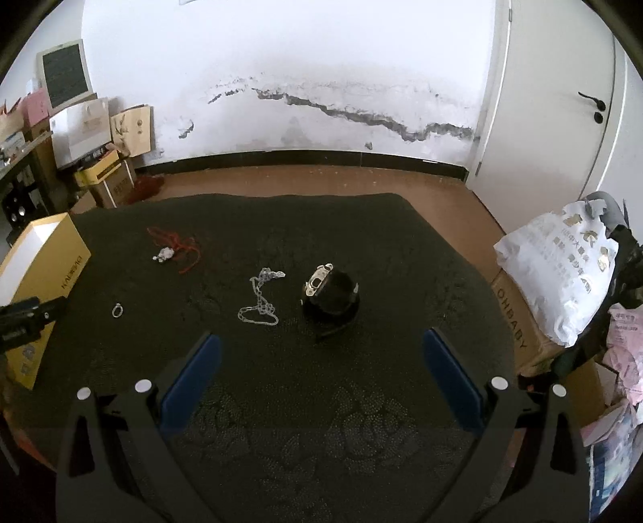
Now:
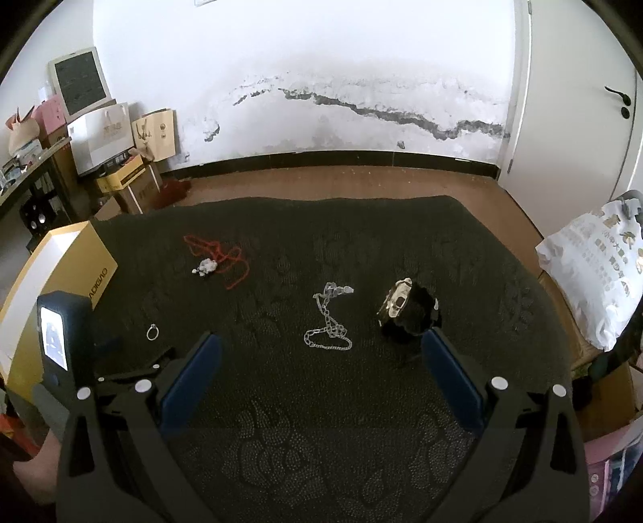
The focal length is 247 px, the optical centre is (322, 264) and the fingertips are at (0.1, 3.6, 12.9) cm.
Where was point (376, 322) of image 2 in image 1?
[299, 302]
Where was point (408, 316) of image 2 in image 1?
[324, 296]
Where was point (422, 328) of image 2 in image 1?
[339, 308]
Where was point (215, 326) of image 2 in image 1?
[169, 304]
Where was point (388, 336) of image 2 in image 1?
[309, 315]
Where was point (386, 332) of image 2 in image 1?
[307, 311]
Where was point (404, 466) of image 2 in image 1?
[319, 433]
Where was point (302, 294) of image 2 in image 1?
[242, 279]
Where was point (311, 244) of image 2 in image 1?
[255, 236]
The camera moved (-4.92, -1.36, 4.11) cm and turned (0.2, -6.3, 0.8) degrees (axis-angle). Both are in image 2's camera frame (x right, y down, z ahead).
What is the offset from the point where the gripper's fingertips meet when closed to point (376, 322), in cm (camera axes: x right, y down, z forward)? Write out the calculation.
In image 1: (299, 302)
Lens distortion: small
With the camera's turn undone = (299, 302) rotated by (-0.2, 6.3, -0.8) degrees = (327, 303)
Disparity in x = 327 - 376 = -49 px
Pixels from centre = 327 - 322 = 5 px
Depth = (focal length · move right - pixels from centre · move ahead) / disparity = (247 · (-4.92) - 5 · 4.11) / (-49) = (-1215.24 - 20.55) / (-49) = -1235.79 / (-49) = 25.2 cm
Right of the camera ≈ 5.7 cm
Down from the camera ≈ 6.2 cm
Offset = (right, down, depth) - fingertips = (5.7, 6.2, 25.2) - (0.1, 3.6, 12.9) = (5.6, 2.6, 12.3) cm
Would closing now pinch that exact spot? no
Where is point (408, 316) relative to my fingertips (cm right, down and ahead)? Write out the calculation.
In image 1: (324, 296)
Lens distortion: too large to triangulate
Depth ≈ 22.5 cm
Right of the camera ≈ 8.2 cm
Down from the camera ≈ 5.0 cm
Offset = (right, down, depth) - fingertips = (8.2, 5.0, 22.5) - (0.1, 3.6, 12.9) = (8.1, 1.4, 9.6) cm
Would closing now pinch that exact spot? no
